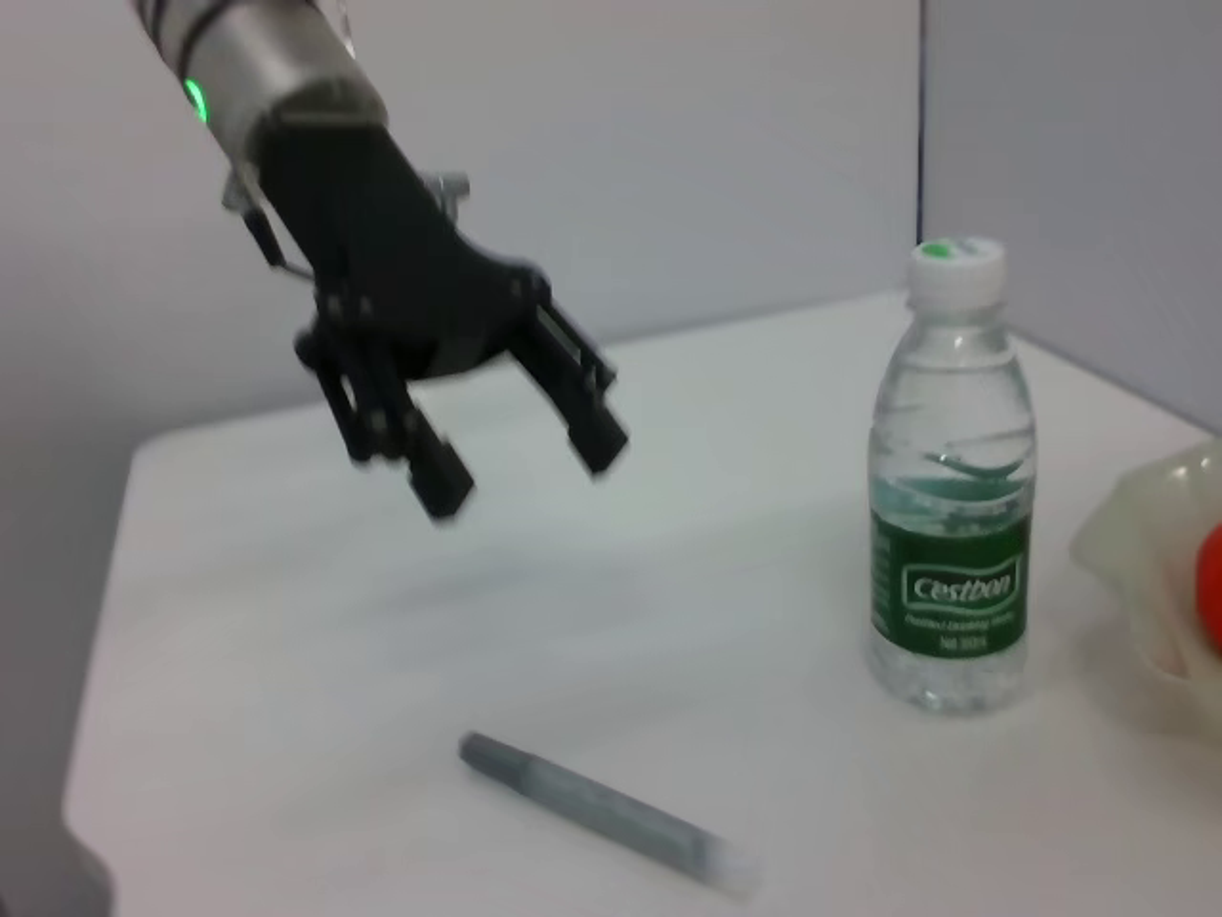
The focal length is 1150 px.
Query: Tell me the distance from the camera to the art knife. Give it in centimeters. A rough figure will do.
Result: 42 centimetres.
